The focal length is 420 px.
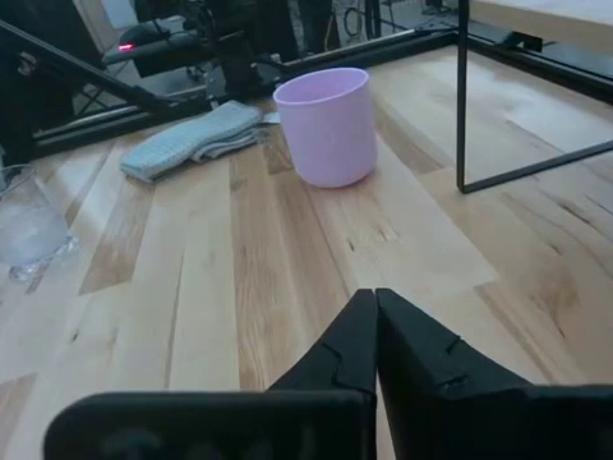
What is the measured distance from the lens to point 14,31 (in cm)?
59.1

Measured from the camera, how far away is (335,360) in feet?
0.217

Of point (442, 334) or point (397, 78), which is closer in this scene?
point (442, 334)

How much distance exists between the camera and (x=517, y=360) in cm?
21.1

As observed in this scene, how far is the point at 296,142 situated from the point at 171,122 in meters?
0.397

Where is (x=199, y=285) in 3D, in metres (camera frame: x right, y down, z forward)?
(-0.082, 0.043, 0.325)

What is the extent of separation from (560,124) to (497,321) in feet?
0.878

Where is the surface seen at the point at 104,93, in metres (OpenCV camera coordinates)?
(-0.339, -0.229, 0.715)

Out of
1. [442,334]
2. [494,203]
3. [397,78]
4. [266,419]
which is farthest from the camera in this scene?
[397,78]

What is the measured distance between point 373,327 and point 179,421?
0.050 metres

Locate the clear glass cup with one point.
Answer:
(15,220)

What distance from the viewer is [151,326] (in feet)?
0.988

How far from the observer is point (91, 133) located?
678 mm

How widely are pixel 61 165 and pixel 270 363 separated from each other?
1.762 feet

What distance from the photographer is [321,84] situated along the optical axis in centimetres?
40.1

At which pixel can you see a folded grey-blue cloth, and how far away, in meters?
[194,138], 0.522 meters

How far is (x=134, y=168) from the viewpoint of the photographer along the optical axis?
503 millimetres

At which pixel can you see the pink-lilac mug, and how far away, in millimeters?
(325,125), 343 millimeters

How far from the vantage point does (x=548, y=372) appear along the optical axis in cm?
20.2

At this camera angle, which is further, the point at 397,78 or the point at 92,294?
the point at 397,78
